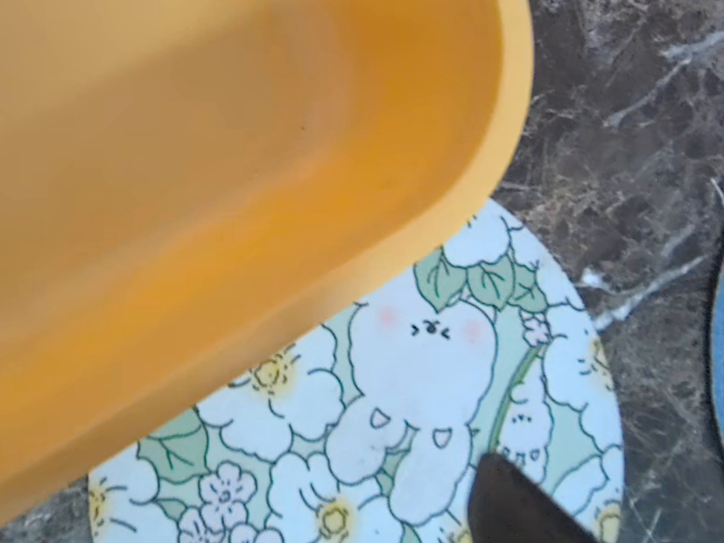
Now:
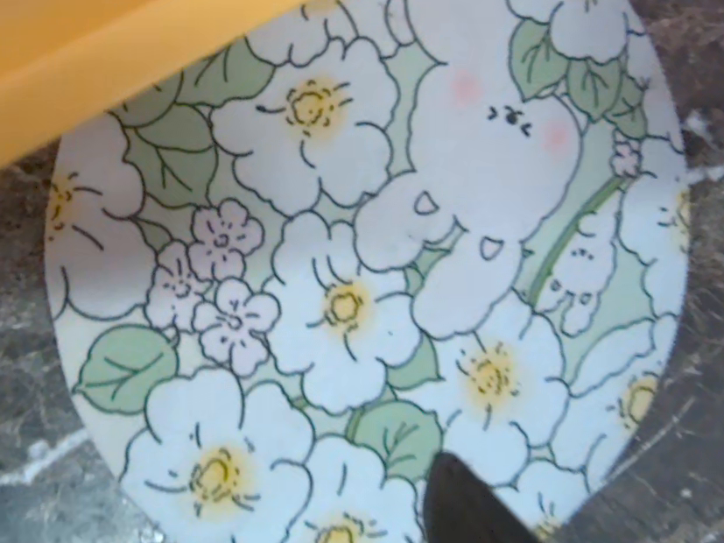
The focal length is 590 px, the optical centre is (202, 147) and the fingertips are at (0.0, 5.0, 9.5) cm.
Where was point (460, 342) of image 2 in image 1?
[437, 522]
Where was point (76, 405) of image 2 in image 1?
out of view
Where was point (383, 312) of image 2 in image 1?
[367, 515]
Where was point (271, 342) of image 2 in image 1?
out of view
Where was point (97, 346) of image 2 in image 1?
out of view
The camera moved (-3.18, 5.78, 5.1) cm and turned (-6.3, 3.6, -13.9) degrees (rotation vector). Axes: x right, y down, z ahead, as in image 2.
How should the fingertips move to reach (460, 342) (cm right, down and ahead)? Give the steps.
Same point in image 1: (437, 522)
Lens distortion: small
Without the rotation = (437, 522) rotated by (6.3, -3.6, 13.9) degrees = (301, 468)
Disparity in x = 301 - 460 = -159 px
Pixels from centre = 301 - 202 = 99 px
Depth = (focal length · move right - pixels from centre · move ahead) / disparity = (590 · (-3.18) - 99 · 5.1) / (-159) = (-1876.2 - 504.9) / (-159) = -2381.1 / (-159) = 15.0 cm
Right of the camera ≈ 6.6 cm
Down from the camera ≈ 4.6 cm
Offset = (right, down, depth) - fingertips = (6.6, 4.6, 15.0) - (0.0, 5.0, 9.5) = (6.6, -0.4, 5.5) cm
Between the fingers? no
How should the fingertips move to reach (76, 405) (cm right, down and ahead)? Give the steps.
Same point in image 1: out of view, so can't triangulate
Estimated depth ≈ 13.7 cm
Right of the camera ≈ -2.9 cm
Down from the camera ≈ 5.6 cm
Offset = (right, down, depth) - fingertips = (-2.9, 5.6, 13.7) - (0.0, 5.0, 9.5) = (-2.9, 0.6, 4.2) cm
Between the fingers? no
